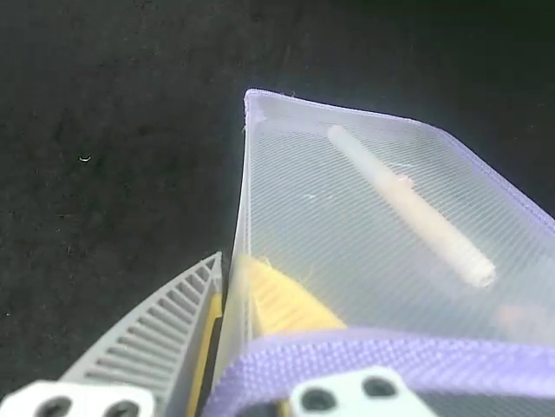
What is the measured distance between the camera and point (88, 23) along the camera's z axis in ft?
0.799

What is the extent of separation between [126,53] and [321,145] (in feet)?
0.439

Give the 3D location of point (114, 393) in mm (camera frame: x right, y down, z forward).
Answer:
(-27, 34, 70)

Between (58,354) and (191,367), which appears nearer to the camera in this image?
(191,367)

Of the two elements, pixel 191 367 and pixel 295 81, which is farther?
pixel 295 81

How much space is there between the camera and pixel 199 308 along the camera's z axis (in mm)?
102

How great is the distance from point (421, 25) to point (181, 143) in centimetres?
17.2

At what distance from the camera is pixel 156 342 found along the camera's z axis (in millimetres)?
90

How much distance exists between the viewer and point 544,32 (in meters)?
0.262

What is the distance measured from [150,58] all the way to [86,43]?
4.0 cm

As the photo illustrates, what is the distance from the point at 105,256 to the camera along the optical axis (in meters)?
0.247

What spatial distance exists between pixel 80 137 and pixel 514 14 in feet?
0.960

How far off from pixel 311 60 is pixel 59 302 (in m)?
0.219

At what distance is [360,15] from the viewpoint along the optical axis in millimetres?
254

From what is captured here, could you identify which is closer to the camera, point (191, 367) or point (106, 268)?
point (191, 367)

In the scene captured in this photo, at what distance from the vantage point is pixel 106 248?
24.7 cm

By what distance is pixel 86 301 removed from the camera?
9.72 inches

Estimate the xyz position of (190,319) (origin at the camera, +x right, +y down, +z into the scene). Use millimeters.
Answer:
(-19, 29, 98)

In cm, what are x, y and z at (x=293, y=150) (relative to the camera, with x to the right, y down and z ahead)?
(1.6, -3.2, 24.4)

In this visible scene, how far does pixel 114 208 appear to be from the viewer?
9.71 inches
